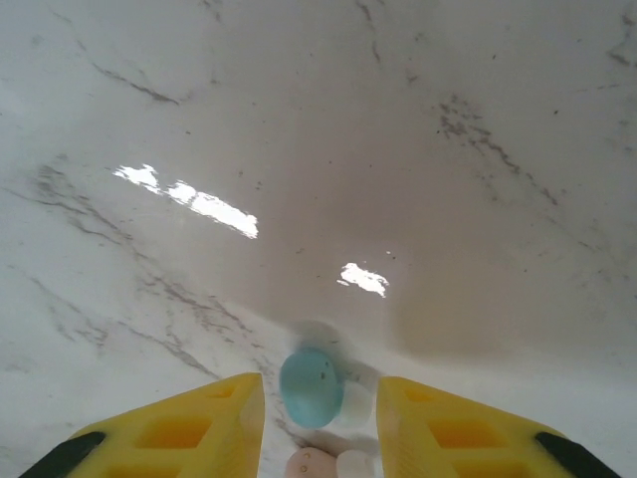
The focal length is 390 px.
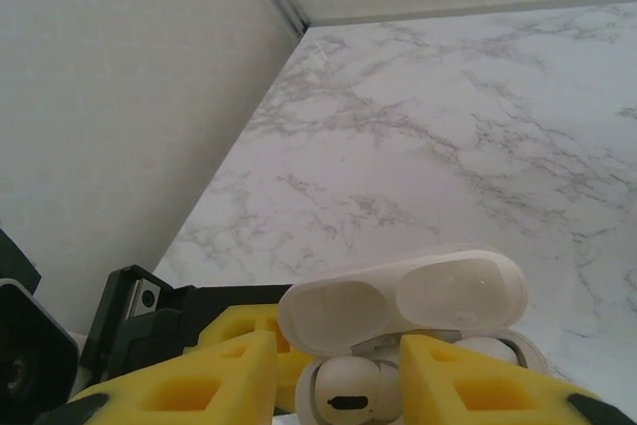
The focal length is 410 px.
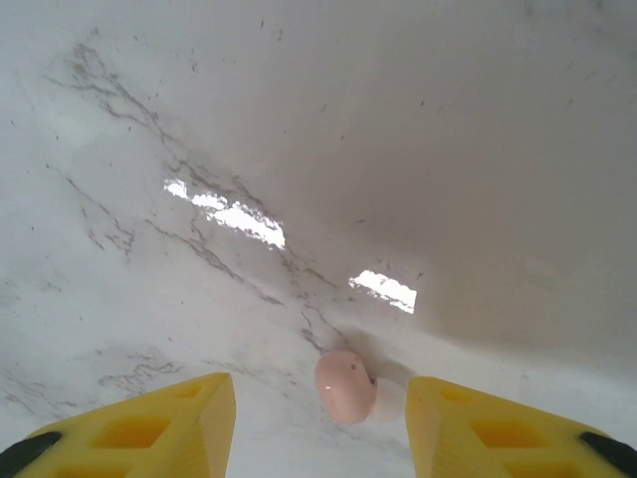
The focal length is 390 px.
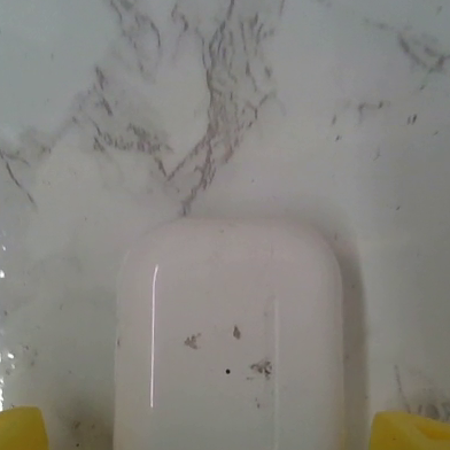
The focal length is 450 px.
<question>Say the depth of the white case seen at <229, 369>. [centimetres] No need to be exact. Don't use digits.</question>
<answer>Eight centimetres.</answer>
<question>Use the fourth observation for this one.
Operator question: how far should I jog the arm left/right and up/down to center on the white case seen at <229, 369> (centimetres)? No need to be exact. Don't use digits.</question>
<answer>Zero centimetres right / two centimetres up.</answer>
